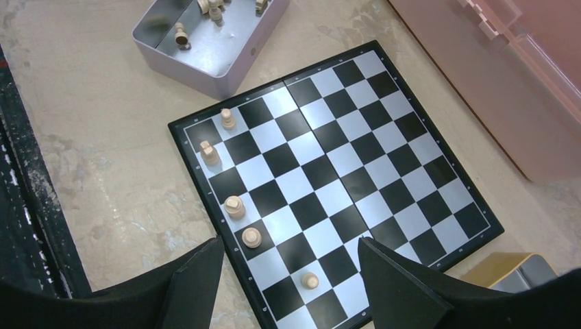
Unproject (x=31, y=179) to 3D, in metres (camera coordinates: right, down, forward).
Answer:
(-0.281, 0.013, 0.313)

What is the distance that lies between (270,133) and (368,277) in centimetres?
23.7

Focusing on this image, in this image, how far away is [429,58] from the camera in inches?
16.14

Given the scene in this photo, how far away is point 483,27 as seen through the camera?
0.303 metres

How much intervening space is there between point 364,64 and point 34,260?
1.375 ft

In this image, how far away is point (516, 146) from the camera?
13.92 inches

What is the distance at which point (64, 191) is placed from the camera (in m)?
0.313

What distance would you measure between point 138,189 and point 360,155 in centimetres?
24.9

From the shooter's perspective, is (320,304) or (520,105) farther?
(520,105)

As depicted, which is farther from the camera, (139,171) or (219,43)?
(219,43)

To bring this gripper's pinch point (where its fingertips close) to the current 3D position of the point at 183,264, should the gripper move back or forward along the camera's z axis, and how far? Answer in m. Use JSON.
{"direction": "back", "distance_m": 0.049}

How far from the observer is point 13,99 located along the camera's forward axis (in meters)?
0.335

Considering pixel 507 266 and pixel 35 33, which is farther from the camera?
pixel 35 33

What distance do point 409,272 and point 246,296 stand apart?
0.236 m

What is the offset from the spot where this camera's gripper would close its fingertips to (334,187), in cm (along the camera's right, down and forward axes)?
(4.4, -1.5, 18.1)

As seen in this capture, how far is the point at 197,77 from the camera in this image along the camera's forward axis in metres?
0.331

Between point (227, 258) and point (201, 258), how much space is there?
214 millimetres

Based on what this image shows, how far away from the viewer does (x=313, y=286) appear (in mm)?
284

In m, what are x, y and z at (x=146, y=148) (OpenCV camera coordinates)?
(-0.169, -0.022, 0.335)

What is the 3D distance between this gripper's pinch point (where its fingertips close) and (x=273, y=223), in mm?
167

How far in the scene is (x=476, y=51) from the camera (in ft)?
1.093

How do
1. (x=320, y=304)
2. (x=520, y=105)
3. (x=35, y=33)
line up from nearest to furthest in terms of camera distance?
(x=320, y=304), (x=520, y=105), (x=35, y=33)

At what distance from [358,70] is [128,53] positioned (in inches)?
11.34

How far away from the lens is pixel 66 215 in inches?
12.08

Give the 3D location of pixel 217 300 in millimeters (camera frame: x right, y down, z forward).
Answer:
(-79, 134, 299)

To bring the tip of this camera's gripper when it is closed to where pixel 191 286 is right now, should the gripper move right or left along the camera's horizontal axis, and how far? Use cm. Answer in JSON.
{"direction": "left", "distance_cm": 3.2}

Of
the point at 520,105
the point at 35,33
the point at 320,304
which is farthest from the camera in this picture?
the point at 35,33
